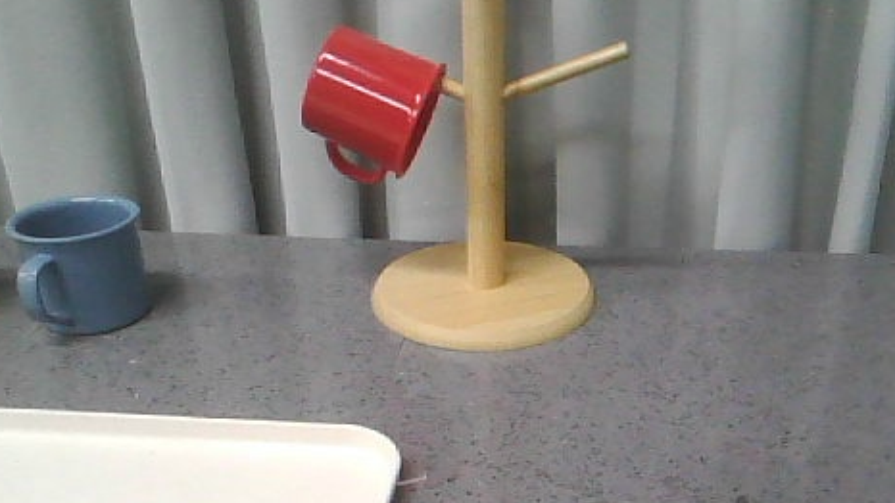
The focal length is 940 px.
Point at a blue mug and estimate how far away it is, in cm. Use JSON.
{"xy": [79, 271], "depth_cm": 56.4}
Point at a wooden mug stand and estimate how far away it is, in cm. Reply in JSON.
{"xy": [484, 290], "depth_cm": 62.0}
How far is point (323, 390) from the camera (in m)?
0.53
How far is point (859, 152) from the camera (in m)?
0.67
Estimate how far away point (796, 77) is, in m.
0.65
